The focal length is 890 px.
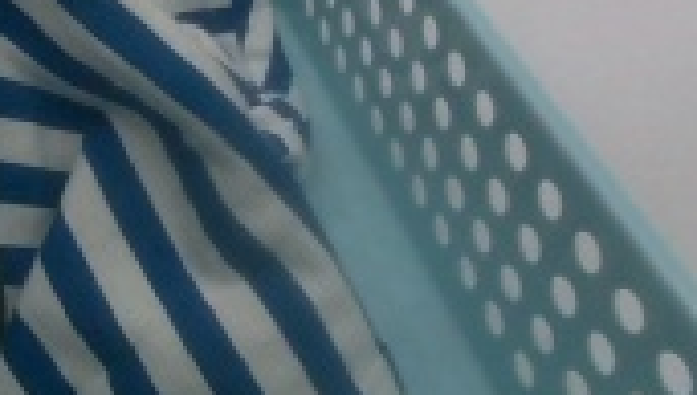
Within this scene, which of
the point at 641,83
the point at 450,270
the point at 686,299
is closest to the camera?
the point at 686,299

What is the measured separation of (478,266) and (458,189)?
0.068ft

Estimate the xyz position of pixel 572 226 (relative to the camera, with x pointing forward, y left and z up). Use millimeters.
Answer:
(193, -48, -6)

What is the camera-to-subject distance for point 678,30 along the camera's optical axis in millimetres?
368

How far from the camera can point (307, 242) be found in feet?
0.648

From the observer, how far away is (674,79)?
1.137ft

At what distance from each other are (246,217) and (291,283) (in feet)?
0.057

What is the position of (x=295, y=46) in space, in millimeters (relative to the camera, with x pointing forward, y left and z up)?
(320, 20, 55)

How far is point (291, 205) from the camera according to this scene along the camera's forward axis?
19.6 cm

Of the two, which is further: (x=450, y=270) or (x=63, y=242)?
(x=450, y=270)

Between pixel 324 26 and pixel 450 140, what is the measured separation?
0.085m

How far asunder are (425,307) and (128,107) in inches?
4.13

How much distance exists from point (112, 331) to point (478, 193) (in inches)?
3.74

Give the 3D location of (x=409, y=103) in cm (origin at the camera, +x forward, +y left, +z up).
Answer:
(25.3, -1.7, 2.7)

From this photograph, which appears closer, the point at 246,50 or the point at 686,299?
the point at 686,299

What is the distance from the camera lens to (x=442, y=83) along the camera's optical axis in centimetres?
23.2

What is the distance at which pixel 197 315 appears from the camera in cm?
19.4

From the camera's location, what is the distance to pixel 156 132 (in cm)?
19.9

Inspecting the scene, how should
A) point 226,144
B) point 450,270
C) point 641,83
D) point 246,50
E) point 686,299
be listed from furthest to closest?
1. point 641,83
2. point 246,50
3. point 450,270
4. point 226,144
5. point 686,299

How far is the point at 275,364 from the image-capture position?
0.194 metres

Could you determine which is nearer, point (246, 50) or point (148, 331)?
point (148, 331)

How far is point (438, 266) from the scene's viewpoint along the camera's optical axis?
0.255m

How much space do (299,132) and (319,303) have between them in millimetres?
95
